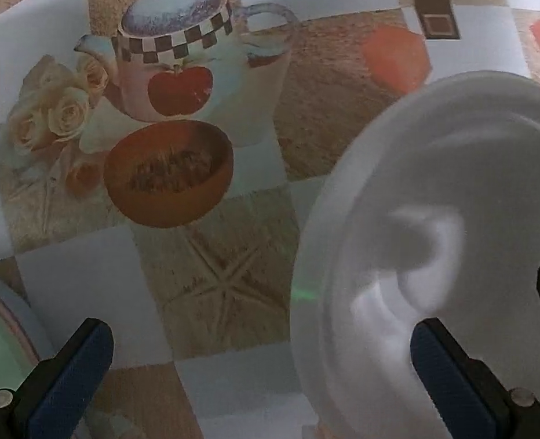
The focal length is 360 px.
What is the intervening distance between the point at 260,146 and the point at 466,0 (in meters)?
0.121

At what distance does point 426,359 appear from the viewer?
0.094 meters

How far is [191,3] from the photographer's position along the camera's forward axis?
0.125m

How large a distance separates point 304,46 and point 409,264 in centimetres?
9.6

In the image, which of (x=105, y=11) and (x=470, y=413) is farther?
(x=105, y=11)

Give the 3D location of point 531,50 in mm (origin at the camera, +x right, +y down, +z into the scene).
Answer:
(130, -83, 127)

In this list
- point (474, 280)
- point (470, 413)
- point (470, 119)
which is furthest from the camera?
point (474, 280)

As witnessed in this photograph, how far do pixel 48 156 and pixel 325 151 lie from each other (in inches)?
4.58

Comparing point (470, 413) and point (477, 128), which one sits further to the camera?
point (477, 128)

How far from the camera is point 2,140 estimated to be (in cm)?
13.0

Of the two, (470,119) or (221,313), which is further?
(221,313)

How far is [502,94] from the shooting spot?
8.6 centimetres

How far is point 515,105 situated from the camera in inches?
3.56

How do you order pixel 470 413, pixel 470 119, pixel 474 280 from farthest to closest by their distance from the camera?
pixel 474 280 > pixel 470 119 > pixel 470 413

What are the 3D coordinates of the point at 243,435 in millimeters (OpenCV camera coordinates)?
(-12, 103, 147)

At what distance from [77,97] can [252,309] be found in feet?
0.377

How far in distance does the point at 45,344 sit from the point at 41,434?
81 mm

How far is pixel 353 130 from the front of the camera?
13.2 centimetres

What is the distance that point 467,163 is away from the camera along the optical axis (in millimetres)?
118

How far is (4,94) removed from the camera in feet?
0.416

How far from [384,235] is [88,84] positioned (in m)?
0.134

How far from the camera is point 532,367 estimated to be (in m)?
0.112

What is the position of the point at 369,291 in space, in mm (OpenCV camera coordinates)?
(38, 27, 131)
